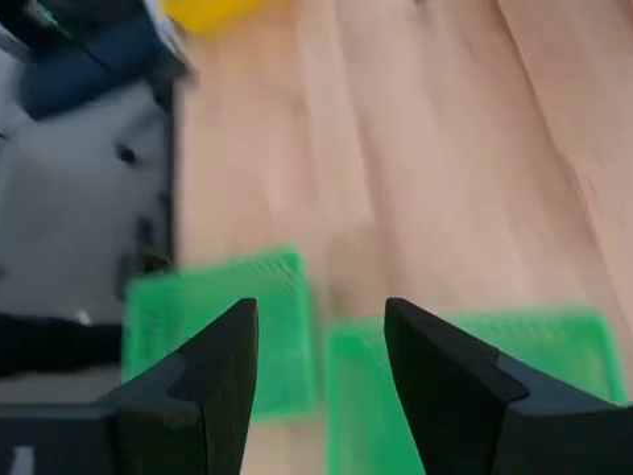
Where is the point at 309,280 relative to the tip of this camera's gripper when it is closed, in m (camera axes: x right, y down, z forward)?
(-0.009, 0.016, 0.243)

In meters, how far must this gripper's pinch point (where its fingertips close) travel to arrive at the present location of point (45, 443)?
0.080

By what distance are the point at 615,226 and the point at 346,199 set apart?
0.188 meters

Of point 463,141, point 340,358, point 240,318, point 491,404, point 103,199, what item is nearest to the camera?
point 491,404

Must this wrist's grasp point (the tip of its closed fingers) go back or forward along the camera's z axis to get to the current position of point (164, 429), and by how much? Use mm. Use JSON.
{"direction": "back", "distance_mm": 67}

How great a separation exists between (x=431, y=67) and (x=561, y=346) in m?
0.247

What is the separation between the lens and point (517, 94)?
346 millimetres

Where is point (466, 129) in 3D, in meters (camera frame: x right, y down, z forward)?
(0.119, -0.086, 0.350)

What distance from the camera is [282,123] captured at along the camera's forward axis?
0.419 metres

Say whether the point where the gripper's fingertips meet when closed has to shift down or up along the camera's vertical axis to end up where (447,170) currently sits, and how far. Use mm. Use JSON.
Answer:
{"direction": "up", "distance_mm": 72}

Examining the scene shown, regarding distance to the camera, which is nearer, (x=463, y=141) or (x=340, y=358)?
(x=340, y=358)

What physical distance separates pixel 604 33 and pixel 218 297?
0.366 meters

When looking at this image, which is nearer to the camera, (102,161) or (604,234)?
(604,234)

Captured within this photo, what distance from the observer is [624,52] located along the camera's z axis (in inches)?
12.92

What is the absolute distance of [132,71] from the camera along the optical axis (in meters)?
0.878

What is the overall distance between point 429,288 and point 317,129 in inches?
7.14

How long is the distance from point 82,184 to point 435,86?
5.805 ft

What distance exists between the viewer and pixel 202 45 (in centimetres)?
50.7

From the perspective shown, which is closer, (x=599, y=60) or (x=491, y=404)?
(x=491, y=404)

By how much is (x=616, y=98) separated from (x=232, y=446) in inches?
14.23

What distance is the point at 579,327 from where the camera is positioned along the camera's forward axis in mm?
242

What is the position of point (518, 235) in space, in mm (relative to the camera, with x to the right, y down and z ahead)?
(141, -1, 309)

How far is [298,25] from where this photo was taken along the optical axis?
459 mm

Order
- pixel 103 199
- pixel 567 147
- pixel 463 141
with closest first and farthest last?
1. pixel 567 147
2. pixel 463 141
3. pixel 103 199

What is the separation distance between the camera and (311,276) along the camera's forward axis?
352 mm

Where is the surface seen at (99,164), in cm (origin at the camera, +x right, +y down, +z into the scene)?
(-93.0, -31.4, 175.6)

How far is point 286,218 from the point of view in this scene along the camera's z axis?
0.380 meters
